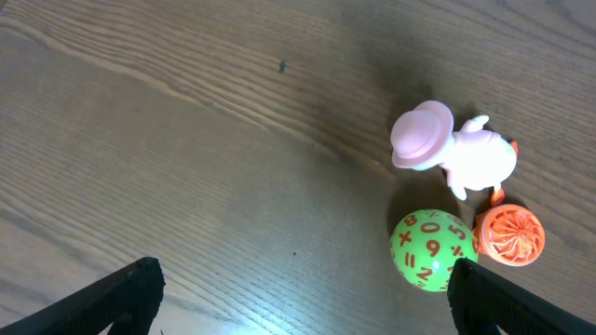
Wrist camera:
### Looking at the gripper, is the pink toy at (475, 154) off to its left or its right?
right

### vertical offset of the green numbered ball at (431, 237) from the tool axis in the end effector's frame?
down 7.4 cm

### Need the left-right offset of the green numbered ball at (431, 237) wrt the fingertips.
right 10.0 cm

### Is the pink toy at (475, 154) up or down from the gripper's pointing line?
down

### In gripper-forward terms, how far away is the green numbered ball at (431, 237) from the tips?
approx. 10.9 cm

